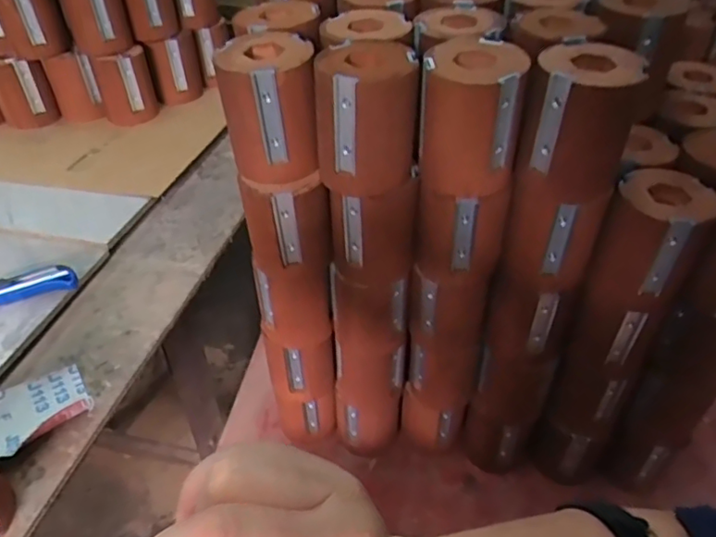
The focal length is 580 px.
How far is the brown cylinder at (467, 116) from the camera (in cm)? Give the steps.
Edges: (482, 38), (454, 197)
Physical size ≈ 12.9 cm
Size in the image = √((482 − 454)² + (197 − 38)²) = 161 px
Depth = focal length × physical size / size in the image = 580 × 12.9 / 161 = 46.5 cm
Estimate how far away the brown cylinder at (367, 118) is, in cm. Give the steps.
Edges: (365, 40), (365, 197)
Physical size ≈ 12.6 cm
Size in the image = 197 − 40 = 157 px
Depth = focal length × physical size / size in the image = 580 × 12.6 / 157 = 46.5 cm
